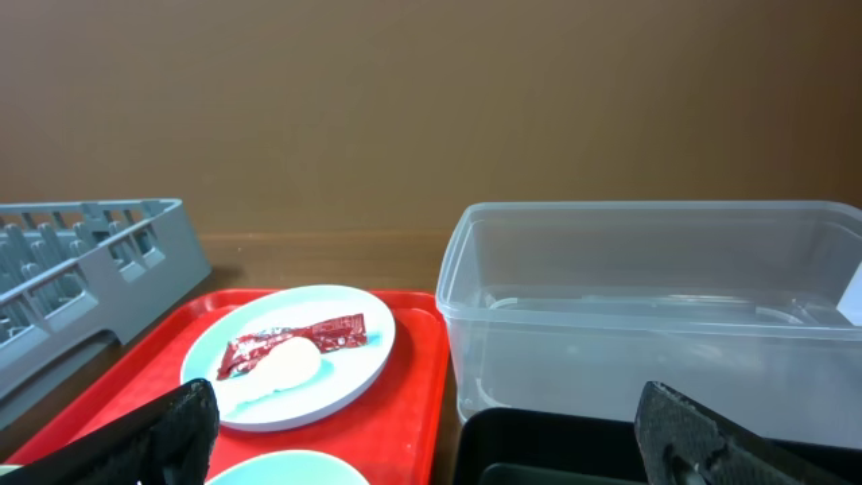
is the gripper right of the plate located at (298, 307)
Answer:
Yes.
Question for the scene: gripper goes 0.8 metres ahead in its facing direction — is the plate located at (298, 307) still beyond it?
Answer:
No.
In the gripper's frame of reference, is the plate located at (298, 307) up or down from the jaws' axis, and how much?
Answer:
0.178 metres down.
